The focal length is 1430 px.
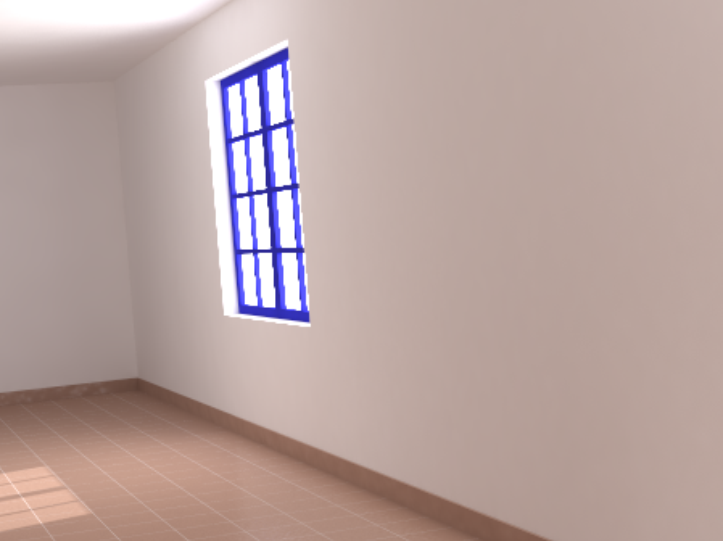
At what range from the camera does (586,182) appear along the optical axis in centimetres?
436

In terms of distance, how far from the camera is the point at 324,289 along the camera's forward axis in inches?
269

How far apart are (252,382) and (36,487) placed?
1.50 meters

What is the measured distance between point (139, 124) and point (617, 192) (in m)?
6.95

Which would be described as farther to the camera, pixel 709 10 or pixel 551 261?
pixel 551 261

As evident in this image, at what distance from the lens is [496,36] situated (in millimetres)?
4851

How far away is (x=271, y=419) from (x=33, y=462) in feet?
4.55

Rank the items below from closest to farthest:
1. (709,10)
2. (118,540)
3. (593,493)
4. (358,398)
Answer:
(709,10)
(593,493)
(118,540)
(358,398)

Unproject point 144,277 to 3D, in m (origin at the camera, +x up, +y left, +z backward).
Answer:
(-0.05, 1.67, -10.97)

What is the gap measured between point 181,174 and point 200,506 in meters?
3.57

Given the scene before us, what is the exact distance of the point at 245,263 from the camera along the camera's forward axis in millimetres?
8760

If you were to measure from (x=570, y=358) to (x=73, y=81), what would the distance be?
752 centimetres

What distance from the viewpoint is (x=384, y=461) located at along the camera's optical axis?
6.26 metres

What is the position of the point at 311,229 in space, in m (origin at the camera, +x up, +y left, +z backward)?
(0.20, 0.24, -6.95)

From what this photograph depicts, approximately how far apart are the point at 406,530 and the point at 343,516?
0.45 meters

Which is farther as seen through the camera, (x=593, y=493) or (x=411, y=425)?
(x=411, y=425)

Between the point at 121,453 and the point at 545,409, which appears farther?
the point at 121,453

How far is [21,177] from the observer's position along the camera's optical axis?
11.2 meters

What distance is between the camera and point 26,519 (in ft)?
21.0

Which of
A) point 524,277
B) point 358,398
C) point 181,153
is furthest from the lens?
point 181,153

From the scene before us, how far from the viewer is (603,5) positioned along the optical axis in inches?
164

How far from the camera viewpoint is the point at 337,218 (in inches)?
259

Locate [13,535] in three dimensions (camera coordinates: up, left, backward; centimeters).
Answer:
(-112, 148, -606)
